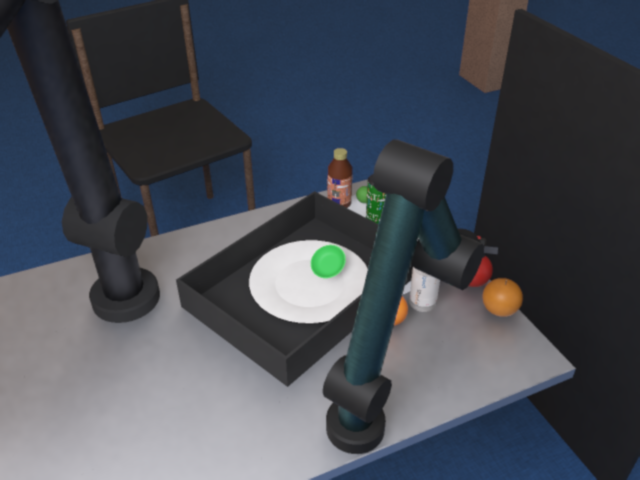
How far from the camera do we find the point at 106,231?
1143 millimetres

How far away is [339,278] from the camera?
1362 millimetres

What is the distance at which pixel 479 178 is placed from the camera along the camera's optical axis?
9.433 ft

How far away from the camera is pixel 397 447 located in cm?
107.9

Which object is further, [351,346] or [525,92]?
[525,92]

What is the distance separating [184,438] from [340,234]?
59.6 cm

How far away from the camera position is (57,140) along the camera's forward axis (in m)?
1.030

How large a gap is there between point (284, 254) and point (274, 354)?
331 mm

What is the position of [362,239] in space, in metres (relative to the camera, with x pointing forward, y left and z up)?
(1.448, -0.095, 0.001)

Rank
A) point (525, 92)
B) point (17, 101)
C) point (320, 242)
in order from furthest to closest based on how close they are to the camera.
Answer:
1. point (17, 101)
2. point (525, 92)
3. point (320, 242)

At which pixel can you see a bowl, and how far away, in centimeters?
[328,261], 138.2 centimeters

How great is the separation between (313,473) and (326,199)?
638mm

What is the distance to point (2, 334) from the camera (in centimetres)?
125.7

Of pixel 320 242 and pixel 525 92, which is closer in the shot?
pixel 320 242

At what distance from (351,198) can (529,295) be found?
0.619 metres

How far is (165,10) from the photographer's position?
2231 mm

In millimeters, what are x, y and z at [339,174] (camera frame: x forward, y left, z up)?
(1497, -45, 151)

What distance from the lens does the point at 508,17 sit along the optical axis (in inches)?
128.83
